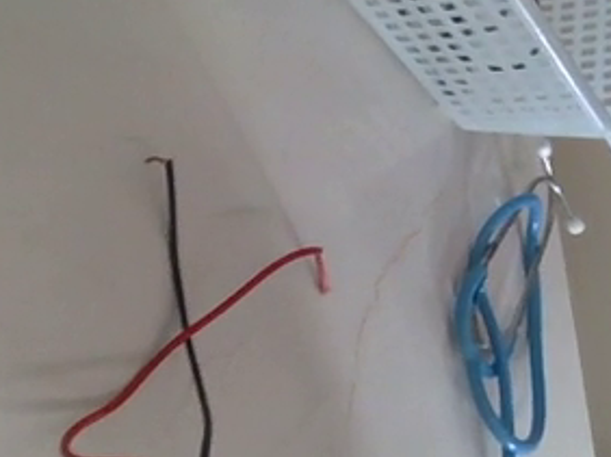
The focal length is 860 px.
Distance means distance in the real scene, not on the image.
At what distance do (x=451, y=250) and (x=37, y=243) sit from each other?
0.965ft

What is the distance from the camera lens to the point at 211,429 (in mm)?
333

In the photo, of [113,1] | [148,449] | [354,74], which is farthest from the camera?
[354,74]

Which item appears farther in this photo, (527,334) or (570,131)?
(527,334)

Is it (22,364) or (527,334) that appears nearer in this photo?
(22,364)

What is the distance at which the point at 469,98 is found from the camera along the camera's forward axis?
498mm

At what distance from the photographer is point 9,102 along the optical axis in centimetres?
28.5

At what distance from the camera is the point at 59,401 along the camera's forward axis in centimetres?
28.0

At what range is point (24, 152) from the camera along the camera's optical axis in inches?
11.26

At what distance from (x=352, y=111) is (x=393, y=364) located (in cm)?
13.5

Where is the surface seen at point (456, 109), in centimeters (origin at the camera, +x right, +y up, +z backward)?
(9.0, 7.1, -51.9)

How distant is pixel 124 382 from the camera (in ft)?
0.994

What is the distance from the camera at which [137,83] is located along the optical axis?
0.333m

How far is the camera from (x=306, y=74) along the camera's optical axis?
1.399 feet

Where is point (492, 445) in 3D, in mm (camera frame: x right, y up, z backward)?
(114, -133, -519)

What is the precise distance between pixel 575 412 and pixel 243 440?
365 millimetres

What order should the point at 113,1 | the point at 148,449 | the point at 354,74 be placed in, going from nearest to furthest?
the point at 148,449, the point at 113,1, the point at 354,74

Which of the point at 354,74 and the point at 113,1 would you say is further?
the point at 354,74

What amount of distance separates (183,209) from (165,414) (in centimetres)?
8.2

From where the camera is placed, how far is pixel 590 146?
2.340 ft

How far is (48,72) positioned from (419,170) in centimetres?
25.7

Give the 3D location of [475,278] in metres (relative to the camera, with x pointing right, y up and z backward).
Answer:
(0.101, -0.030, -0.514)

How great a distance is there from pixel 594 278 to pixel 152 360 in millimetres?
496
